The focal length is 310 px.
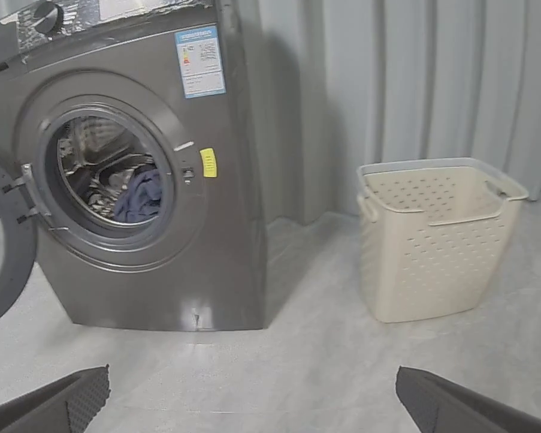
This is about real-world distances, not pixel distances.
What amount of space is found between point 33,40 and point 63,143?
0.775 feet

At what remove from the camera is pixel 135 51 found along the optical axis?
45.0 cm

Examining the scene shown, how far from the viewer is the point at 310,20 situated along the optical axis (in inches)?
35.33

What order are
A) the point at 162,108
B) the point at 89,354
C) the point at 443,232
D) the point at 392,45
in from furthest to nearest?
1. the point at 392,45
2. the point at 89,354
3. the point at 443,232
4. the point at 162,108

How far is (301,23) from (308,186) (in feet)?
1.834

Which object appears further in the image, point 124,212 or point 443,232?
point 124,212

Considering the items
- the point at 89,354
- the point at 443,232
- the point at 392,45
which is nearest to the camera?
the point at 443,232

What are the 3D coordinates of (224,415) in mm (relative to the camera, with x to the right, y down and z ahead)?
(-93, 431, 597)

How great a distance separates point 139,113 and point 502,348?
3.212 ft

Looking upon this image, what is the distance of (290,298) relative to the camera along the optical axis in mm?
901

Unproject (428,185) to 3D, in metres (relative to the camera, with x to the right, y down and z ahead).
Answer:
(0.450, -0.087, 0.836)

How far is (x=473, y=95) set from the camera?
984mm

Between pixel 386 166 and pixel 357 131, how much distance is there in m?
0.305

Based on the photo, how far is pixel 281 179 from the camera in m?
1.167

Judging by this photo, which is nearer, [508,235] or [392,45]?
[508,235]

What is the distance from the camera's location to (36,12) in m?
0.393

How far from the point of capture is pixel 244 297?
72.3 centimetres

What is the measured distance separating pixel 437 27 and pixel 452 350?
992mm

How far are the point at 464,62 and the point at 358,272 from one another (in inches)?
32.07

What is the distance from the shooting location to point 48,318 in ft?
2.823

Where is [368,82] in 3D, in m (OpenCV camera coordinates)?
(0.334, -0.447, 0.978)

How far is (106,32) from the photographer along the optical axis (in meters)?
0.428

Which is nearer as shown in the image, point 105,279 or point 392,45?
point 105,279
